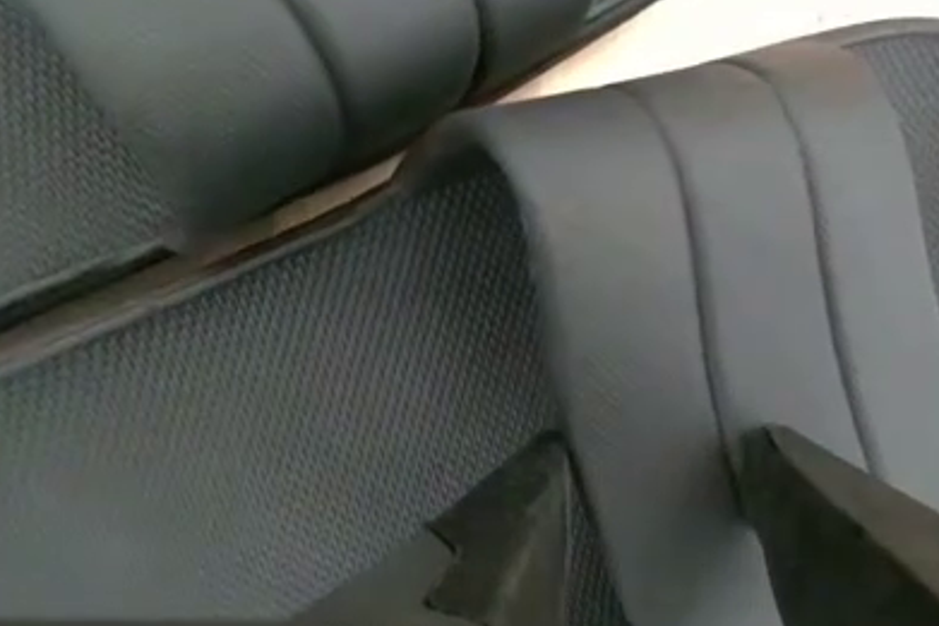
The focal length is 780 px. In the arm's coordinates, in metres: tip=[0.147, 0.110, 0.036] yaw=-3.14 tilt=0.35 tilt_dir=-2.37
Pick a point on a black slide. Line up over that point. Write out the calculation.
Black slide: pixel (676, 260)
Where the gripper would land: (660, 458)
Gap right in the picture ≈ 0.002 m
Gap up in the picture ≈ 0.028 m
Picture right, in the arm's axes = (cos(yaw), sin(yaw)) = (cos(-3.14), sin(-3.14)) = (-1.000, -0.002)
Picture up, in the arm's axes = (-sin(yaw), cos(yaw)) = (0.002, -1.000)
Move = gap right · picture right + gap up · picture up = 0.002 · (-1.000, -0.002) + 0.028 · (0.002, -1.000) = (-0.002, -0.028) m
New position = tip + move = (0.147, 0.110) + (-0.002, -0.028) = (0.145, 0.082) m
Length of the move = √((-0.002)² + (-0.028)²) = 0.028 m
Already lined up (within 0.02 m)? 0.028 ≥ 0.02, so no
